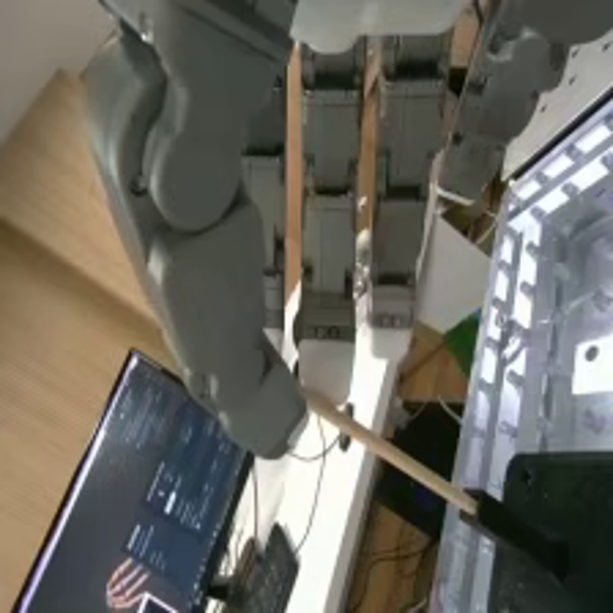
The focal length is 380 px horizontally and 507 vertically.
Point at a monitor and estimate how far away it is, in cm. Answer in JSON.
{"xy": [143, 521], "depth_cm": 77.0}
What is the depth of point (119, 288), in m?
2.304
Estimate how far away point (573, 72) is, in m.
0.295
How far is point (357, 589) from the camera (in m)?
1.701
